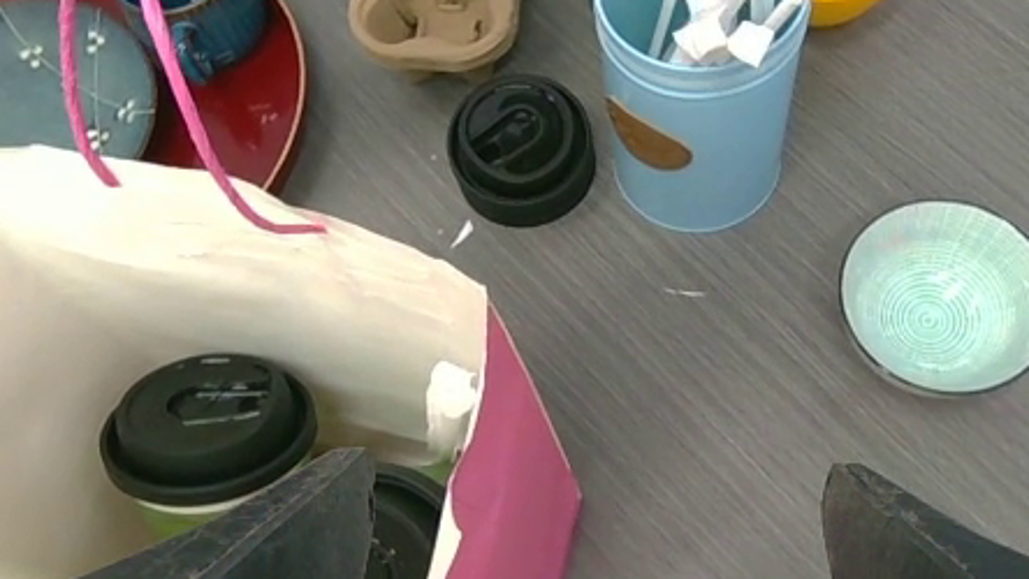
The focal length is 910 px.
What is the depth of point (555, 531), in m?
0.433
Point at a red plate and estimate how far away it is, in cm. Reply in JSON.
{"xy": [249, 107], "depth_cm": 60.8}
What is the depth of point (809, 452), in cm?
51.0
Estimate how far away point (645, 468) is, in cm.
51.4
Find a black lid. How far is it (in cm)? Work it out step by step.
Pixel: (522, 154)
Edges: (521, 77), (521, 225)
Size in the image = 225 - 77 = 148 px
Actual size ≈ 9.0 cm
Distance from the camera = focal length × actual size / size in the image = 910 × 9.0 / 148 = 55.3 cm
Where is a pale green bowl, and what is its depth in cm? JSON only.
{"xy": [944, 286], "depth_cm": 51.0}
